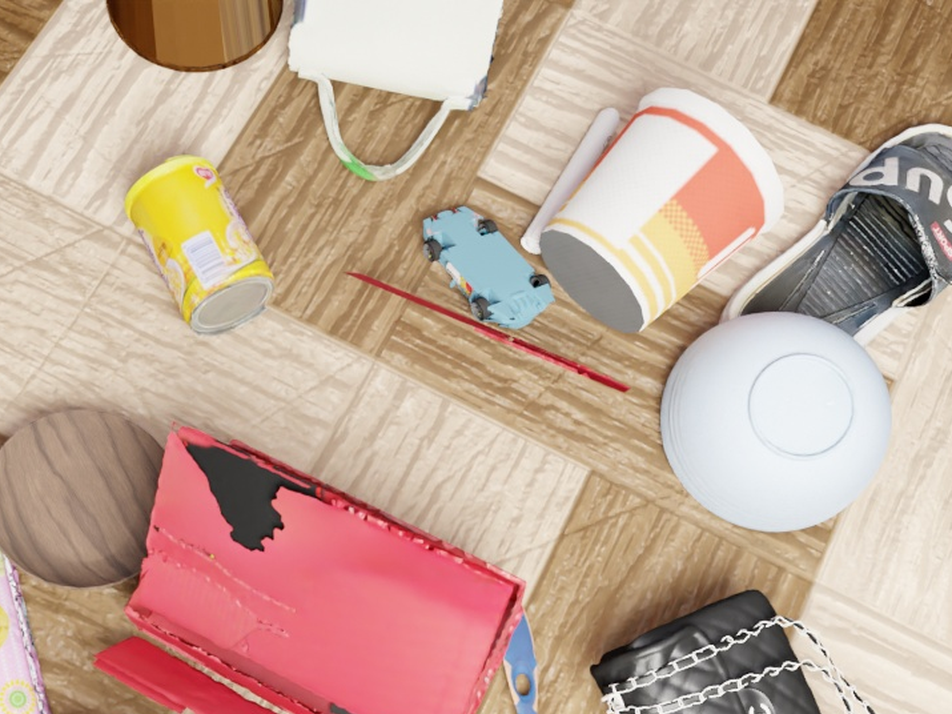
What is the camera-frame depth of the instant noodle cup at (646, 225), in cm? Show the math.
Opposite edges: (743, 124), (571, 298)
Actual span across the line of sight: about 16.6 cm
Apparent span = sqrt((743 - 571)^2 + (298 - 124)^2) = 245 px
Focal length: about 1220 px
Depth = focal length * actual span / apparent span = 1220 * 16.6 / 245 = 82.7 cm
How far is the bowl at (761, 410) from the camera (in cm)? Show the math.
Opposite edges: (660, 423), (891, 423)
Actual span across the line of sight: about 15.0 cm
Apparent span = 891 - 660 = 231 px
Depth = focal length * actual span / apparent span = 1220 * 15.0 / 231 = 79.2 cm
